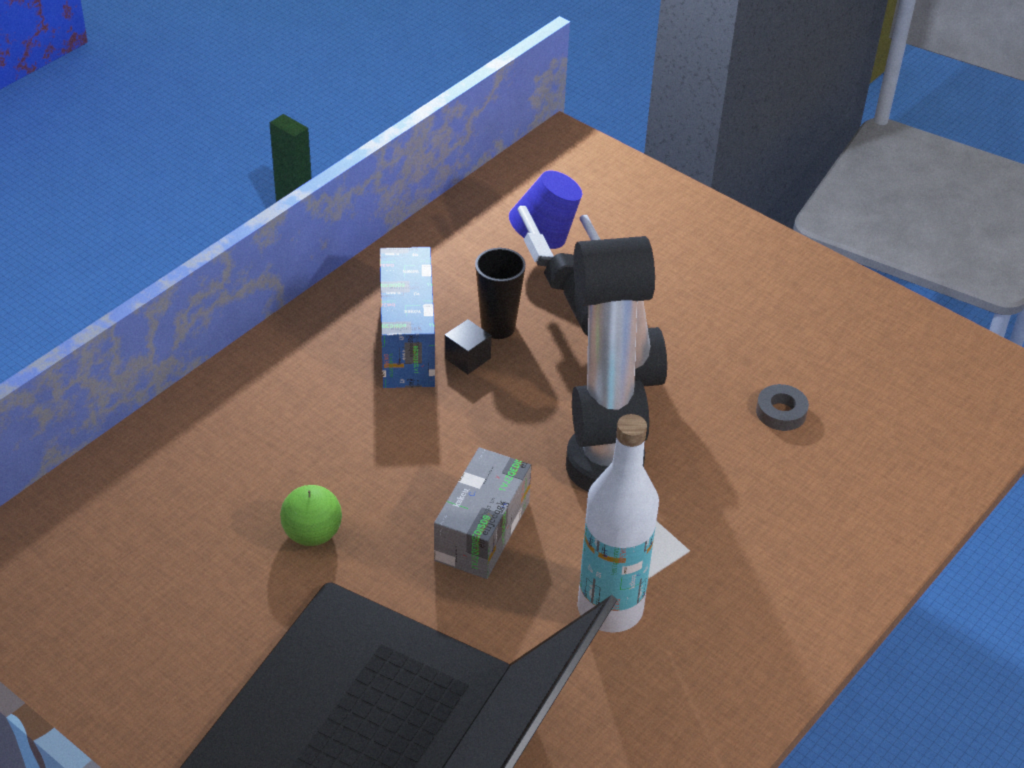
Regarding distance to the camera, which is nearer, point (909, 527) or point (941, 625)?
point (909, 527)

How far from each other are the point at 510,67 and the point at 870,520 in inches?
33.76

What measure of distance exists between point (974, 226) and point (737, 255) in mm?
913

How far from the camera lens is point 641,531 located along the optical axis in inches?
70.68

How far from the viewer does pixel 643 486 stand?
1.77 metres

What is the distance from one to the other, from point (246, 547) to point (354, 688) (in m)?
0.25

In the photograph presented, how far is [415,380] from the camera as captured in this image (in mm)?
2169

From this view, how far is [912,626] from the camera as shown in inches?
119.51

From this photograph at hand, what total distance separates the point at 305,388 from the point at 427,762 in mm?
586

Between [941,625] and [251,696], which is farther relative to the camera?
[941,625]

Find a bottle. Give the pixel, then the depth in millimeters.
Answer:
(620, 531), 1788 millimeters

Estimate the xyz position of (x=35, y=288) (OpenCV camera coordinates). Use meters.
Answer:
(-1.013, -0.203, 3.594)

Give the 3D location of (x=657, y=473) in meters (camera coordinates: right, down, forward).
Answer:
(0.180, 0.110, 2.086)

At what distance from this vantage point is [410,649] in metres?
1.87

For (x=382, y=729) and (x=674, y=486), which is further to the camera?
(x=674, y=486)

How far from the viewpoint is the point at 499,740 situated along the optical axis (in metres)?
1.64

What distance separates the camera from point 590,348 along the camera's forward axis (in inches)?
77.21

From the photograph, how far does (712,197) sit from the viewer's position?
247.4 centimetres

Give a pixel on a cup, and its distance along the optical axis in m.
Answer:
(499,290), 2.174 m
